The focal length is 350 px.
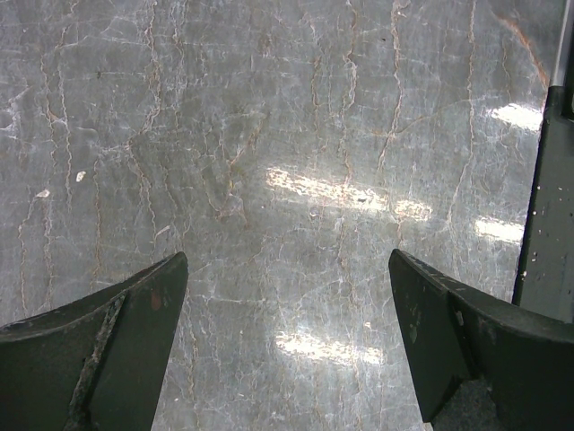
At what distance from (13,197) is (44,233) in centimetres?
3.1

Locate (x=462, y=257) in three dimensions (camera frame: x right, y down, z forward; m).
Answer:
(0.141, 0.033, 0.290)

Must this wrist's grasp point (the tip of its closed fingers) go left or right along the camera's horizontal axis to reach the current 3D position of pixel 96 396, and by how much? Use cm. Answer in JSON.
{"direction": "left", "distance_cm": 4.4}

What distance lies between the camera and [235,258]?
0.840 feet

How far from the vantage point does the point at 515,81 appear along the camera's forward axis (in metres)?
0.307

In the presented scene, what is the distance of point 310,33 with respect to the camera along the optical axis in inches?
10.76

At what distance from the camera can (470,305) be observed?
89mm

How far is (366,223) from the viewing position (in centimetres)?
27.6

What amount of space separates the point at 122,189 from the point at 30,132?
70 millimetres

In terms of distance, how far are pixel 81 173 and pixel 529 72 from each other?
37.6 cm

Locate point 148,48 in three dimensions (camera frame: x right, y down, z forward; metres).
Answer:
(-0.103, -0.121, 0.250)

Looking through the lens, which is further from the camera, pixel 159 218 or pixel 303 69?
pixel 303 69

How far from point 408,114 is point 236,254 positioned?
0.178 metres

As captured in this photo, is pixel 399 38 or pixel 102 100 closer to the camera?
pixel 102 100

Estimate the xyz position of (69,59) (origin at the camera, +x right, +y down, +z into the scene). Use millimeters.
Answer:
(-154, -108, 240)

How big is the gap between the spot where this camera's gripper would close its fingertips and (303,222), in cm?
11.9

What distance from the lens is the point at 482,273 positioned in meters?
0.293

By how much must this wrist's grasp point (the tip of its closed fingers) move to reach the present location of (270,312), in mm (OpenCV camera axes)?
(-14, 52, 110)

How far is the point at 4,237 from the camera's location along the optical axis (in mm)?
229

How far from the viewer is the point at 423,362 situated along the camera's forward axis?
11.2cm

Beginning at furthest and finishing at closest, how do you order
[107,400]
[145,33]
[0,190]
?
[145,33], [0,190], [107,400]

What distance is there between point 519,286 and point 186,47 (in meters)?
0.331

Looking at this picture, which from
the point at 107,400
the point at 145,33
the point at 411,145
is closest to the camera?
the point at 107,400

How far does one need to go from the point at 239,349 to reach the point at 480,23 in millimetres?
335

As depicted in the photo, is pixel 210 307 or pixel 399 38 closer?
pixel 210 307

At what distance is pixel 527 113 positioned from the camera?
0.308m

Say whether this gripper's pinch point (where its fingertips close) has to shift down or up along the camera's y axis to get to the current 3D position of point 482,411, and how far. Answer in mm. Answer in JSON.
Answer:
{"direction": "down", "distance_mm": 25}
